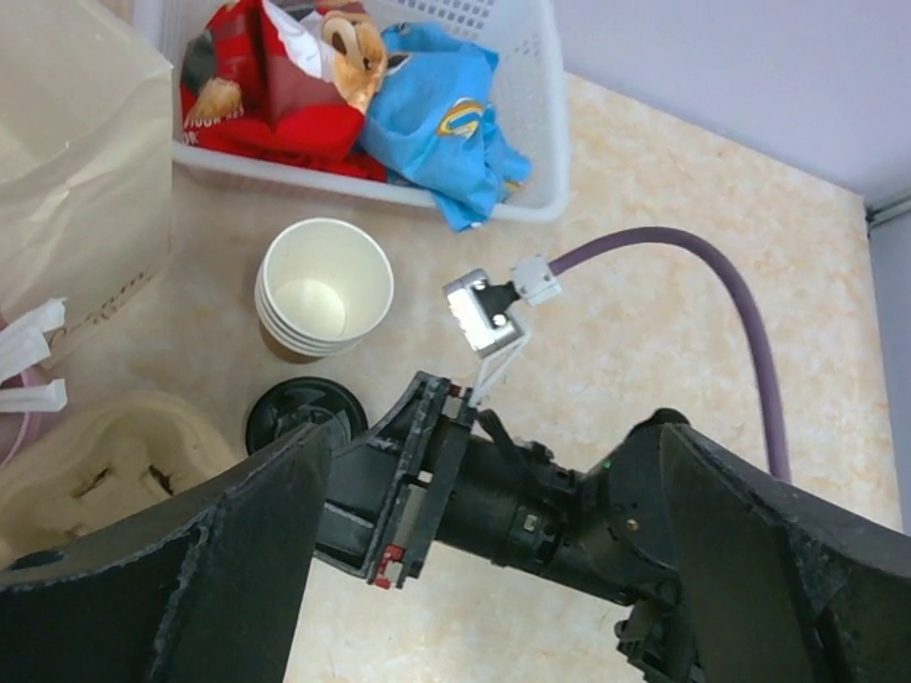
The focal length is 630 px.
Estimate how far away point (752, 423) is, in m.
0.753
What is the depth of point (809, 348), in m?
0.831
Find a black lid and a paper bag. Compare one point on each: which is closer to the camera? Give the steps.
Black lid: at (307, 398), depth ≈ 50.7 cm
Paper bag: at (19, 88), depth ≈ 39.4 cm
Depths: 39.4 < 50.7
Closer: paper bag
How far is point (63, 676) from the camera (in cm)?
6.0
